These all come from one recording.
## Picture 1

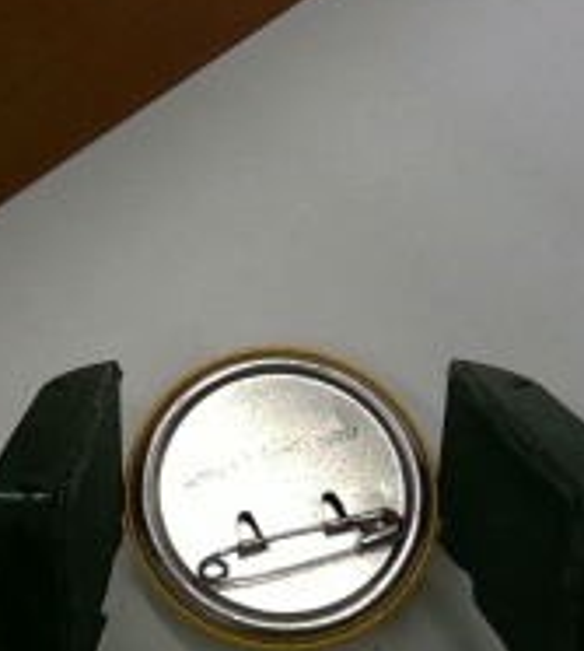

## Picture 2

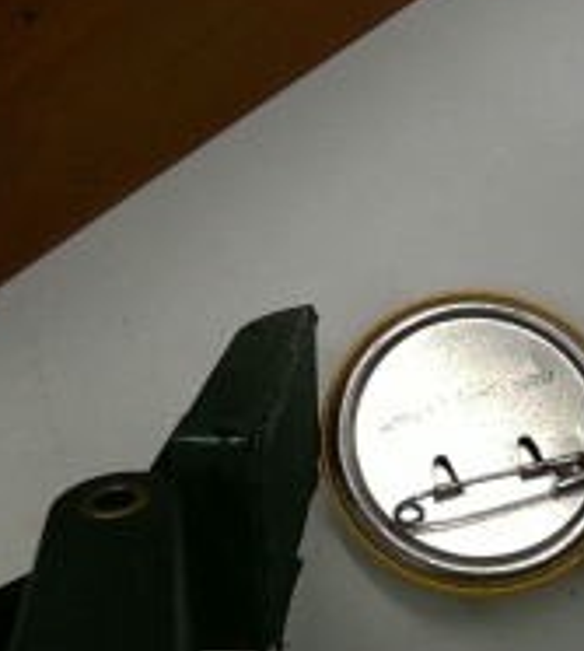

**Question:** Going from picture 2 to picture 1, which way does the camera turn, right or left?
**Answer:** right

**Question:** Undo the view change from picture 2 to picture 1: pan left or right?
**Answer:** left

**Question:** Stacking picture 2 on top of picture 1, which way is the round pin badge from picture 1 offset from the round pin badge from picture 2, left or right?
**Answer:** left

